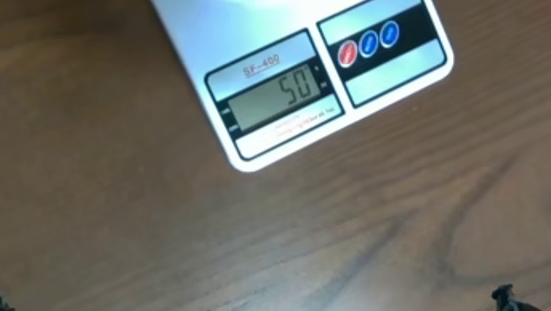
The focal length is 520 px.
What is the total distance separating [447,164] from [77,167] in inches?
8.94

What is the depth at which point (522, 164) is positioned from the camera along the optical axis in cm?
34.1

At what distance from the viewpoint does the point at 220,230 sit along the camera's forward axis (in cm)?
31.1

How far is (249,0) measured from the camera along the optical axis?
28.8cm

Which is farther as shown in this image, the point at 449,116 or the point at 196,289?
the point at 449,116

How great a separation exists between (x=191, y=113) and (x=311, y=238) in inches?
4.13

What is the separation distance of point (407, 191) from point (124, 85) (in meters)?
0.18

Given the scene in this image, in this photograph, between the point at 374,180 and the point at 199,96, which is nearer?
the point at 199,96

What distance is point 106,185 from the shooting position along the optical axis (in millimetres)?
303

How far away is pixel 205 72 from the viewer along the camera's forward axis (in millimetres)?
292

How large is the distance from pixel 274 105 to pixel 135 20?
100 mm

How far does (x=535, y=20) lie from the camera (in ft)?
1.14

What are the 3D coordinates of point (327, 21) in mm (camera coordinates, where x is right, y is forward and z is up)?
(30, 305, 78)

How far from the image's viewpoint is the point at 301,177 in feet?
1.05

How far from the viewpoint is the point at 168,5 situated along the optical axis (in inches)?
11.33

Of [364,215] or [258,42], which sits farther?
[364,215]

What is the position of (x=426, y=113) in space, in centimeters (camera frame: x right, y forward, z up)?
(9.6, 33.3, 2.7)

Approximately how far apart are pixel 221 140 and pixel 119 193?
0.226ft

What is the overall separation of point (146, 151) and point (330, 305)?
0.14 meters

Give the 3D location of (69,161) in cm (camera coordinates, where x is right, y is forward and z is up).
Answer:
(-12.0, 30.1, -0.3)

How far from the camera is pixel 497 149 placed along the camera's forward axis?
0.34 m
